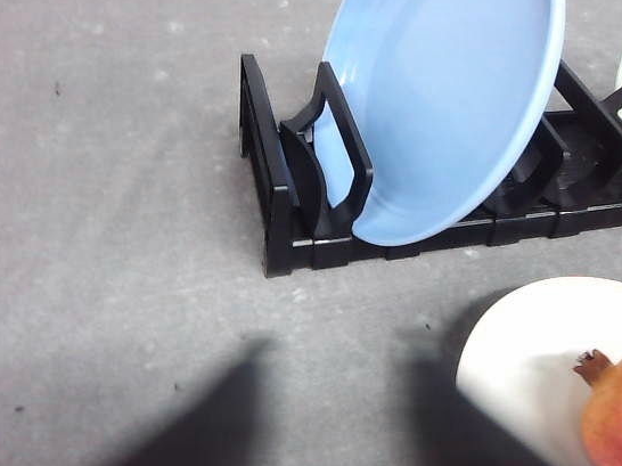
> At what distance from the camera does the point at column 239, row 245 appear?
Around 0.338 m.
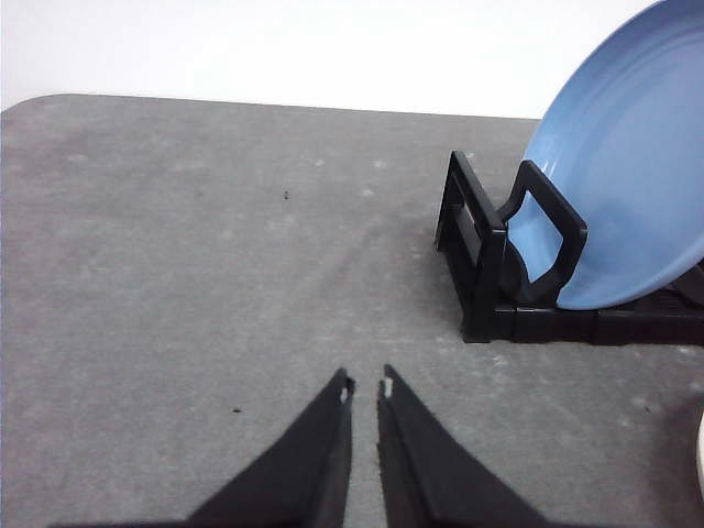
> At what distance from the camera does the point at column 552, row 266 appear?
Around 0.306 m.
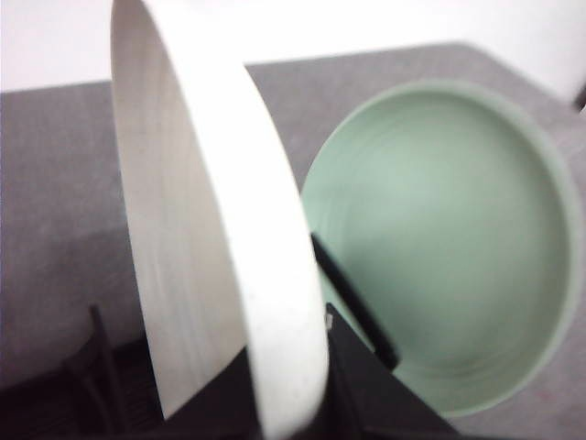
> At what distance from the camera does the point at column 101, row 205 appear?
Around 0.382 m.
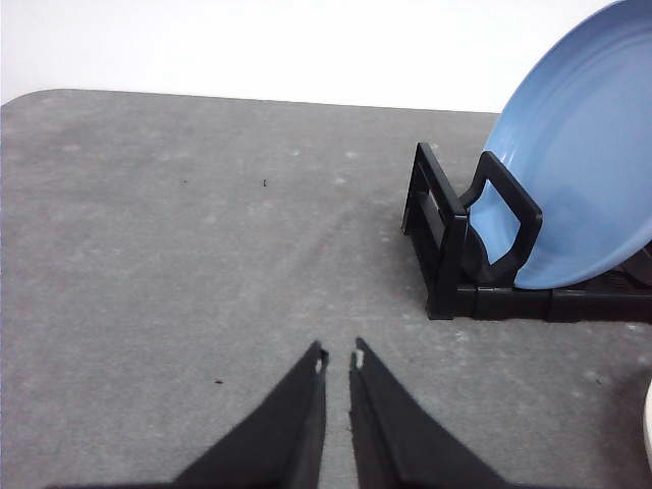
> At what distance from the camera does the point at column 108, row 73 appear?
Around 0.681 m.
